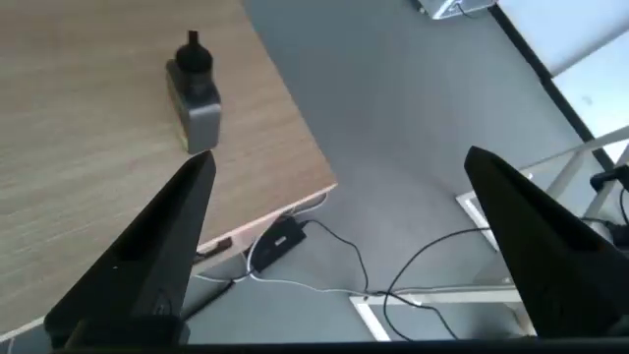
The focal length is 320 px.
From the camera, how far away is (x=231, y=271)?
105.8cm

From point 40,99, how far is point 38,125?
31mm

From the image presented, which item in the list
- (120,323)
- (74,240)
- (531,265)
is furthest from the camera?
(74,240)

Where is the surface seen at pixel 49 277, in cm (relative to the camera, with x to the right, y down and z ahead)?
(-24.4, 9.6, 29.9)

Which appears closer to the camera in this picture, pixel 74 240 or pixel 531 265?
pixel 531 265

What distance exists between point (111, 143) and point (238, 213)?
0.162 meters

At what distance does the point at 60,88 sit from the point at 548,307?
46.0 centimetres

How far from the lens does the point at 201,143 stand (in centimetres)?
38.3

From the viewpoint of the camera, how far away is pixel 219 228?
0.373 meters

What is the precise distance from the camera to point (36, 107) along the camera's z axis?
345 millimetres

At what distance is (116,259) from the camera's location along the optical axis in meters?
0.075

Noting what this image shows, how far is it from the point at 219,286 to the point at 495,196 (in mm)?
1053

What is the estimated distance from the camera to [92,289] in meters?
0.068

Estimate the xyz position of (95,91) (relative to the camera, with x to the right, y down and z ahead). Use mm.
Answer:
(-251, -97, 374)

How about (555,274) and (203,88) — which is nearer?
(555,274)

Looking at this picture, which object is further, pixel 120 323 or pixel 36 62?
pixel 36 62

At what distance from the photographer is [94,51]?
1.275 ft

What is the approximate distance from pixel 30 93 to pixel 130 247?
1.269 ft

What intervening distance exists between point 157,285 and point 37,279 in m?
0.316

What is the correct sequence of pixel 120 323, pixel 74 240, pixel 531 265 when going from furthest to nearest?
pixel 74 240 → pixel 531 265 → pixel 120 323

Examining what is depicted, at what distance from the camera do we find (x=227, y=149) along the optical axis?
411 mm

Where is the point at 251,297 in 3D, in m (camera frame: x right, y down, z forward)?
(-0.201, 0.400, 1.057)

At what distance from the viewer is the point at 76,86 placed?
1.207ft
